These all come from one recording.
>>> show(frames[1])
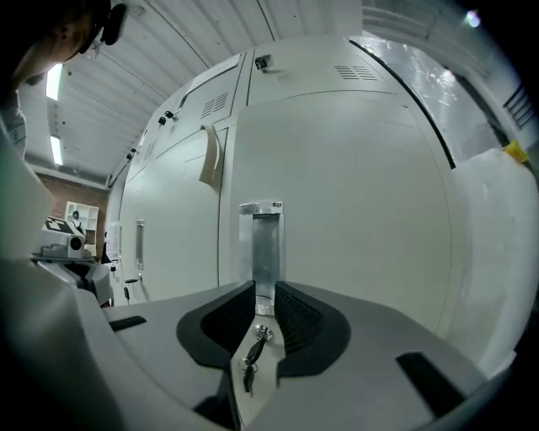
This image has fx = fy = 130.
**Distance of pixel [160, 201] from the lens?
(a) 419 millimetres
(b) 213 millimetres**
(b) 213 millimetres

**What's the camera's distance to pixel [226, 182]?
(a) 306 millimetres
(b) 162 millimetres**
(b) 162 millimetres

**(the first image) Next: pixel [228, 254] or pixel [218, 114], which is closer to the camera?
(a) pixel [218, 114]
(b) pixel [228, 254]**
(b) pixel [228, 254]

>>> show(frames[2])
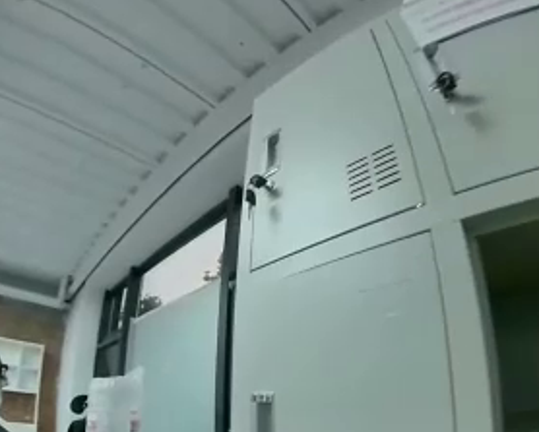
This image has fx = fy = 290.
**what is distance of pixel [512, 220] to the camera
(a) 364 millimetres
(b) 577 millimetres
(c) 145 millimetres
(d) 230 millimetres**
(d) 230 millimetres

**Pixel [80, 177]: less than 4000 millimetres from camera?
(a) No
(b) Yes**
(b) Yes

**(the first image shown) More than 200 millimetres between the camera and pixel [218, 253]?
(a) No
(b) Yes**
(a) No

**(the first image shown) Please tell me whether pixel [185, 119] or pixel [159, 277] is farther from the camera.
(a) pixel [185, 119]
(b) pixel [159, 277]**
(a) pixel [185, 119]

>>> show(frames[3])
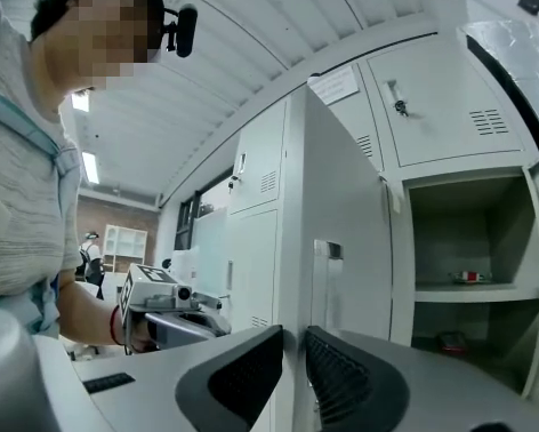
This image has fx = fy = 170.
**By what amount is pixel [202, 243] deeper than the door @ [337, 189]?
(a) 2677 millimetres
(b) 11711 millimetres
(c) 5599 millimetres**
(a) 2677 millimetres

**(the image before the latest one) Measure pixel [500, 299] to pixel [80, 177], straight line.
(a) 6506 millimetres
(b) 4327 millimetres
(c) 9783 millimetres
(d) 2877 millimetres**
(d) 2877 millimetres

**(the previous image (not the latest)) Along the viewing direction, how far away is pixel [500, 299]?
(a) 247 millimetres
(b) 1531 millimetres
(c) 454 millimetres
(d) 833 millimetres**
(c) 454 millimetres

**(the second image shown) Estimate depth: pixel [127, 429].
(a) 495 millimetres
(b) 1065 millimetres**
(b) 1065 millimetres

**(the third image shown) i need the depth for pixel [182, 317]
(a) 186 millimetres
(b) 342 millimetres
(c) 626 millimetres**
(a) 186 millimetres

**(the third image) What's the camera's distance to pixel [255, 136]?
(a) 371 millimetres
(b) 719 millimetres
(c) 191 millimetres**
(b) 719 millimetres

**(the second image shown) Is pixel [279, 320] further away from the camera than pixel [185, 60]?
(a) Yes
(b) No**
(b) No

